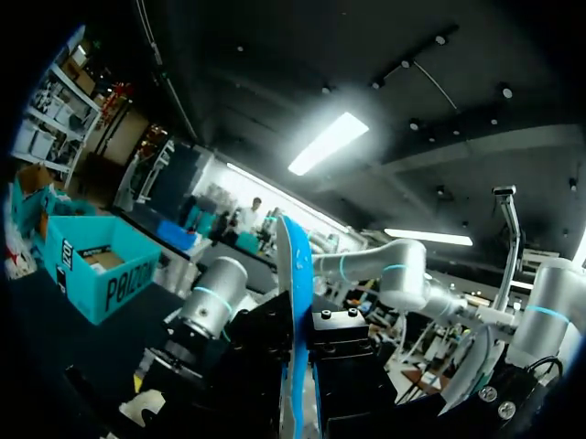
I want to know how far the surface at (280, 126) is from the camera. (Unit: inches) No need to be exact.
103in

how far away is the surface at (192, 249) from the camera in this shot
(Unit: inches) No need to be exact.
60in

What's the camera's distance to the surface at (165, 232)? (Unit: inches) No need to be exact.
52in

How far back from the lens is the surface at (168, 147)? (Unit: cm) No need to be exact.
315cm

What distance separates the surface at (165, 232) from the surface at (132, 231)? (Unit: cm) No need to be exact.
80cm

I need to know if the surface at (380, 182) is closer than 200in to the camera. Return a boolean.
true

